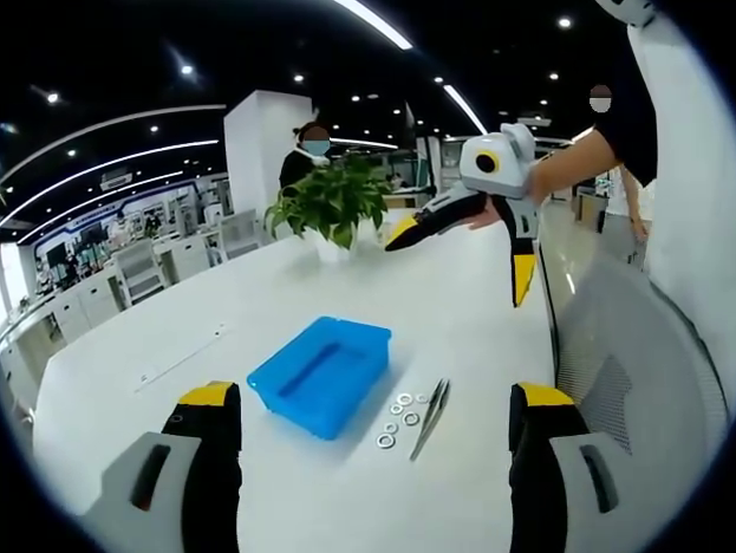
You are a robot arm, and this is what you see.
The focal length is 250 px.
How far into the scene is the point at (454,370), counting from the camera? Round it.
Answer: About 0.31 m
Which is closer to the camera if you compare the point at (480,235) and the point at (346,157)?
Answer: The point at (346,157)
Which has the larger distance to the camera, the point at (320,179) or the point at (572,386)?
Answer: The point at (320,179)
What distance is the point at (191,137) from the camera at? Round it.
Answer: About 3.41 m
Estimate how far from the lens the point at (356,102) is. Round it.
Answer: About 3.79 m
